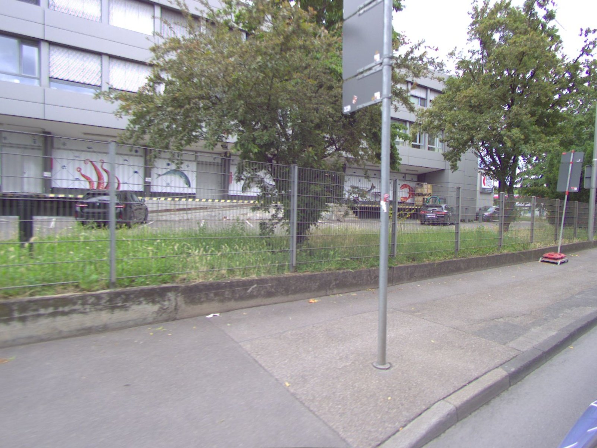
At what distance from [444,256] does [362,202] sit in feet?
70.1

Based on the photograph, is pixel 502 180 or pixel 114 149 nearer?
pixel 114 149

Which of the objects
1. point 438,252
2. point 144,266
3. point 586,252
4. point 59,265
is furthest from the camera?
point 586,252

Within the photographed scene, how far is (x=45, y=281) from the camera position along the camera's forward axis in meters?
3.89

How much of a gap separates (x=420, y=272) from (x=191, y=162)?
19411 mm

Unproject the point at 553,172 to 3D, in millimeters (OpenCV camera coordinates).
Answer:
(14227, -2740, 20324)

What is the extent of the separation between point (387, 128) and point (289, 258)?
295 centimetres

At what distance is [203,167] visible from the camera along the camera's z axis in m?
24.4

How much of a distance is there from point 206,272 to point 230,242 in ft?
5.47

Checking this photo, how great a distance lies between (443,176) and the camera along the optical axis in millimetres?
33170

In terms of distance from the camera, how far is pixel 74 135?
66.4 feet

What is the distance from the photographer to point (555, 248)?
12633mm

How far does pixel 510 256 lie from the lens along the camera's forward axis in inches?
404

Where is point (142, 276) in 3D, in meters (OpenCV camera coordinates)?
(-1.82, 0.59, 4.38)

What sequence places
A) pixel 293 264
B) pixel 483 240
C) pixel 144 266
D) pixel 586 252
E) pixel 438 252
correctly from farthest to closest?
pixel 586 252 > pixel 483 240 > pixel 438 252 > pixel 293 264 > pixel 144 266

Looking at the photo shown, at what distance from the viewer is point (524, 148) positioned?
12520 mm

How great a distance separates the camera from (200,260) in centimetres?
520

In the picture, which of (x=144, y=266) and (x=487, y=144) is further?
(x=487, y=144)

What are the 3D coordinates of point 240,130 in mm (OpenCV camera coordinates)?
(-839, -1309, 5421)

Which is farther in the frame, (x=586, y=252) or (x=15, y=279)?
(x=586, y=252)

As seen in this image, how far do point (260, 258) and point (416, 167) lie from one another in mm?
29797

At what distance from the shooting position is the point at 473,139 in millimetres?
15220

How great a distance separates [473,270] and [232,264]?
6.26 meters
